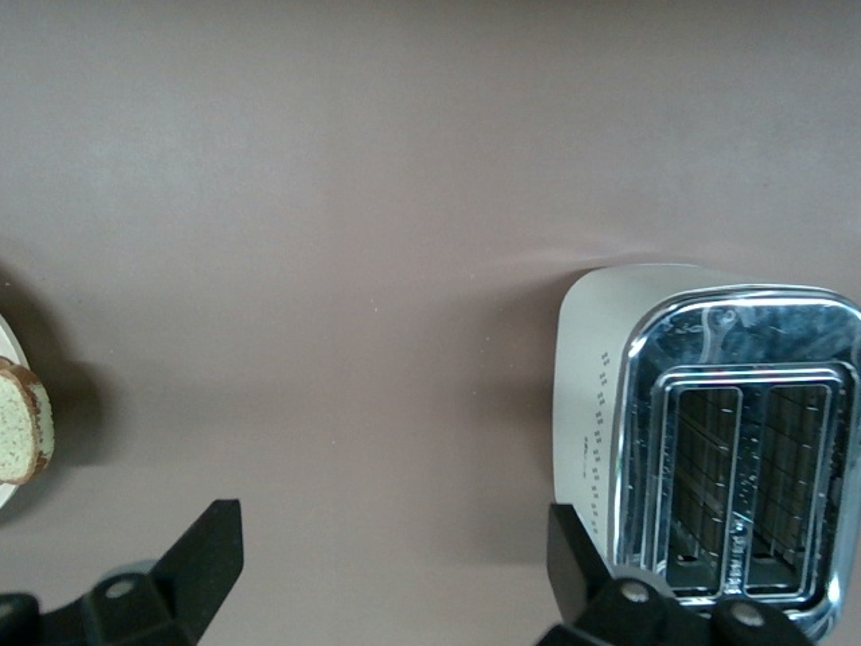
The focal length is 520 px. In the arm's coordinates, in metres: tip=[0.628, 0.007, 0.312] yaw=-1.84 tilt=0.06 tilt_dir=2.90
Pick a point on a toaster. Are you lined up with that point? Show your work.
Toaster: pixel (712, 432)
Where the gripper would land: (417, 331)
Error right in the image ~ 0.186 m
Error up in the image ~ -0.037 m
Image right, in the arm's axes = (cos(yaw), sin(yaw)) = (cos(-1.84), sin(-1.84)) = (-0.266, -0.964)
Image up, in the arm's axes = (-sin(yaw), cos(yaw)) = (0.964, -0.266)
Move = error right * image right + error up * image up = 0.186 * (-0.266, -0.964) + (-0.037) * (0.964, -0.266) = (-0.085, -0.169) m
Goal = tip + move = (0.628, 0.007) + (-0.085, -0.169) = (0.543, -0.162) m
Length of the move = sqrt((-0.085)**2 + (-0.169)**2) = 0.189 m
Lined up (within 0.02 m)? 0.189 >= 0.02, so no
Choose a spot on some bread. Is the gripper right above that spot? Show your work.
Bread: pixel (20, 420)
Where the gripper would land: (417, 331)
Error right in the image ~ -0.320 m
Error up in the image ~ -0.057 m
Image right, in the arm's axes = (cos(yaw), sin(yaw)) = (cos(-1.84), sin(-1.84)) = (-0.266, -0.964)
Image up, in the arm's axes = (-sin(yaw), cos(yaw)) = (0.964, -0.266)
Move = error right * image right + error up * image up = -0.320 * (-0.266, -0.964) + (-0.057) * (0.964, -0.266) = (0.030, 0.324) m
Goal = tip + move = (0.628, 0.007) + (0.030, 0.324) = (0.658, 0.331) m
Length of the move = sqrt(0.030**2 + 0.324**2) = 0.325 m
Lined up (within 0.02 m)? 0.325 >= 0.02, so no
